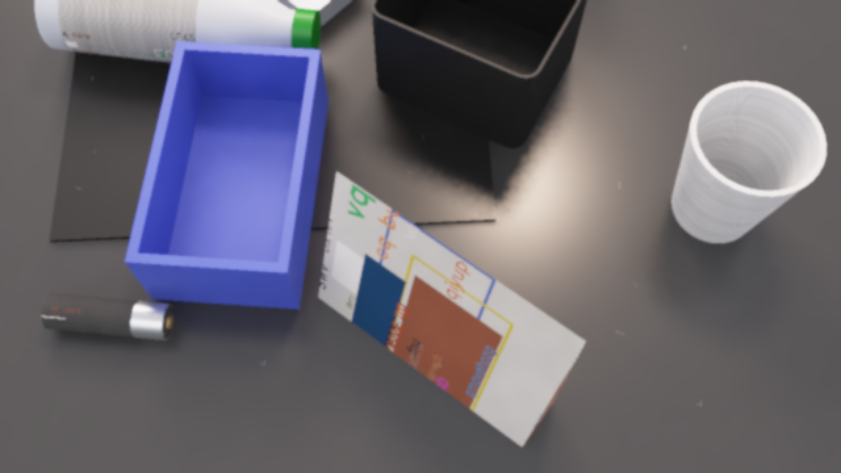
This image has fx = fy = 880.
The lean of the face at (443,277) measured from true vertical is 16 deg.
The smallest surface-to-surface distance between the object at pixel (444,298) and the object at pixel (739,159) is 12.9 centimeters.
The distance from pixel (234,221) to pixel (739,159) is 31.2 centimeters.
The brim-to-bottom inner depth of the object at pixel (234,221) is 4.9 centimeters.
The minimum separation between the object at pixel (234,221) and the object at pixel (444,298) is 1.0 centimeters.
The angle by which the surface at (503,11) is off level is 89 deg.
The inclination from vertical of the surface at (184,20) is 50 deg.
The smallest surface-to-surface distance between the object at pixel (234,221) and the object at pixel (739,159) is 21.4 centimeters.
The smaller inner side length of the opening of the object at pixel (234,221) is 7.6 centimeters.
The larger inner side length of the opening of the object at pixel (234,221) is 13.6 centimeters.
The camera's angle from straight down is 26 deg.
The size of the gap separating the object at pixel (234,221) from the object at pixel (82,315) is 0.5 centimeters.
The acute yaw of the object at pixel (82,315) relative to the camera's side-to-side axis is 6 deg.
